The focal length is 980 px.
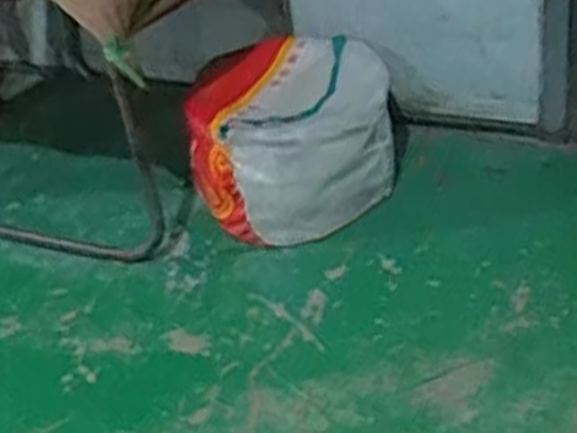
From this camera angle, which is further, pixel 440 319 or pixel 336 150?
pixel 336 150

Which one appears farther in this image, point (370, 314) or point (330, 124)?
point (330, 124)

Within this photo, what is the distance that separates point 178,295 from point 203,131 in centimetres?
23.5

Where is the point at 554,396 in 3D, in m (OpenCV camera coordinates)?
(0.303, 0.206, 1.107)

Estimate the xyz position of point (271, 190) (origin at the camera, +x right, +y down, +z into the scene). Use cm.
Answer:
(-2.3, -3.6, 137.9)

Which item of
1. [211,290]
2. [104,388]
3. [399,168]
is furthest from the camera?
[399,168]

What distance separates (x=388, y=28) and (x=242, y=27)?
0.838 feet

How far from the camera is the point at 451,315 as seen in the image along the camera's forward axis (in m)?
1.241

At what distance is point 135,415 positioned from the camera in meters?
1.178

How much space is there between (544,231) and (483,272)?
0.510 ft

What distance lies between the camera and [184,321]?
1.298 meters

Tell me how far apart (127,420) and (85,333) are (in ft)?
0.600

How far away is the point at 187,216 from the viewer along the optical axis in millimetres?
1580

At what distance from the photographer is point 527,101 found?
155.0cm

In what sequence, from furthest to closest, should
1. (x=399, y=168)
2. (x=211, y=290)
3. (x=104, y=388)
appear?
1. (x=399, y=168)
2. (x=211, y=290)
3. (x=104, y=388)

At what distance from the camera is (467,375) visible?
1.148m

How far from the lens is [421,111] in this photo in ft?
5.318

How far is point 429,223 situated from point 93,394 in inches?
22.88

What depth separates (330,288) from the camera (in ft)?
4.354

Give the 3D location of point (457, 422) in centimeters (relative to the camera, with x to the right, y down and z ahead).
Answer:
(18.9, 23.1, 109.3)

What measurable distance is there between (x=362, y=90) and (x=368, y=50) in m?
0.165

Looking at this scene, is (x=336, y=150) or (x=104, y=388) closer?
(x=104, y=388)

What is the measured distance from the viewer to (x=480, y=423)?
1085mm
